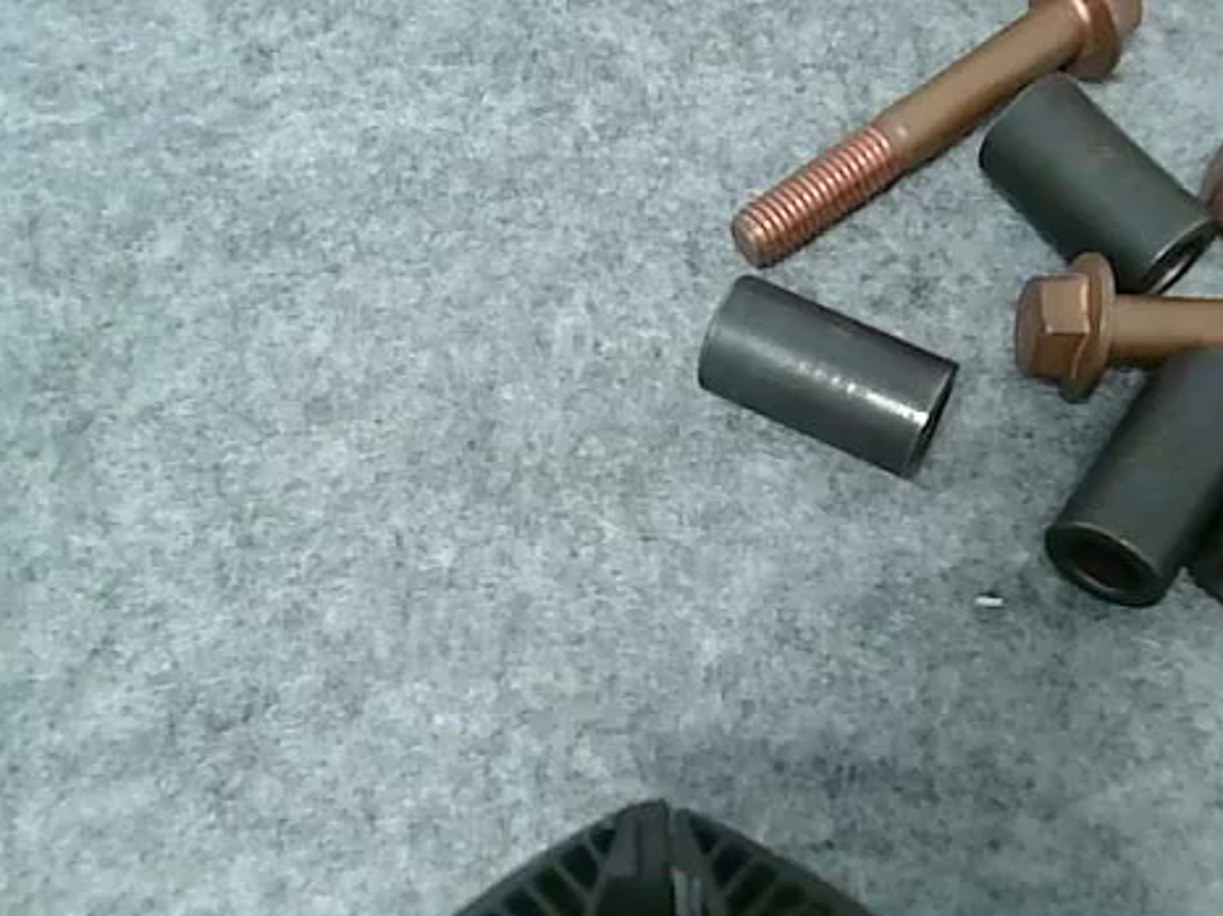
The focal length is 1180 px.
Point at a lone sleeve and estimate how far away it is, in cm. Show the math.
Position in the image: (828, 376)
Edges: (708, 324), (937, 424)
Size in pixels = sqrt((937 - 708)^2 + (424 - 324)^2) = 250 px
Real size: about 3.5 cm
Depth = focal length * real size / size in pixels = 1180 * 3.5 / 250 = 16.5 cm
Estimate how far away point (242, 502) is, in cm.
17.6
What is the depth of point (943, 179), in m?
0.192
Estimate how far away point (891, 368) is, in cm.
16.3
